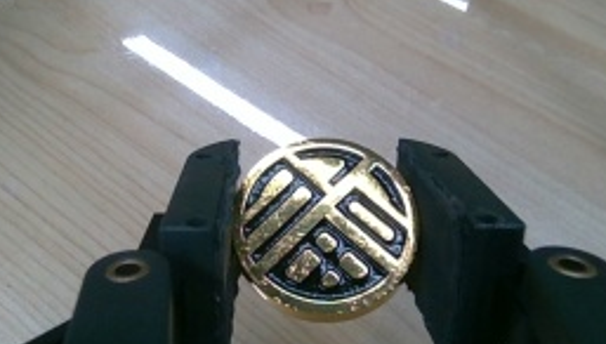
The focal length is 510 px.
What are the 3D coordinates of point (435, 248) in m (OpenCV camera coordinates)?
(0.021, 0.012, 0.084)

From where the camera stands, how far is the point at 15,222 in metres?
0.158

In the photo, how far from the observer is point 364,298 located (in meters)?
0.084

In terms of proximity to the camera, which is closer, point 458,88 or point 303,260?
point 303,260

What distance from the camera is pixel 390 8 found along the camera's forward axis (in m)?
0.189

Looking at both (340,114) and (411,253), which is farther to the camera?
(340,114)

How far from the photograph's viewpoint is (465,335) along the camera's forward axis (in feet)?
0.256

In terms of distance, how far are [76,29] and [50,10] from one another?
0.016m

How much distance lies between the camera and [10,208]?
0.160 m

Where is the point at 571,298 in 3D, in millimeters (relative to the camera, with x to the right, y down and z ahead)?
(32, 15, 65)

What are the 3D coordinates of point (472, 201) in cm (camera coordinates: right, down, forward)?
(2.5, 0.4, 7.9)

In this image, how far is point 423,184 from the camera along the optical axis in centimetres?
8.8

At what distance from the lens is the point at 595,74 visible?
0.578 feet

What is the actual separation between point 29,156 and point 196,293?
0.123 m

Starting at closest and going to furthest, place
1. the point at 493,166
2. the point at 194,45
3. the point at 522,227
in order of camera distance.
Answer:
the point at 522,227 → the point at 493,166 → the point at 194,45

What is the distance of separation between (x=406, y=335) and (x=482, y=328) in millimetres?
70

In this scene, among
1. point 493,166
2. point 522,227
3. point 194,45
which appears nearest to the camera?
point 522,227

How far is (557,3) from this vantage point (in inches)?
7.42

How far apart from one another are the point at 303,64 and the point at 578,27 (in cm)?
9.9

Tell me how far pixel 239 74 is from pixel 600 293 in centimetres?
13.7

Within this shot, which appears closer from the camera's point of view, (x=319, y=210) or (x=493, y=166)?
(x=319, y=210)

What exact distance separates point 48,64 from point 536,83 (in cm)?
17.3

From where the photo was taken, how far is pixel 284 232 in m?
0.088
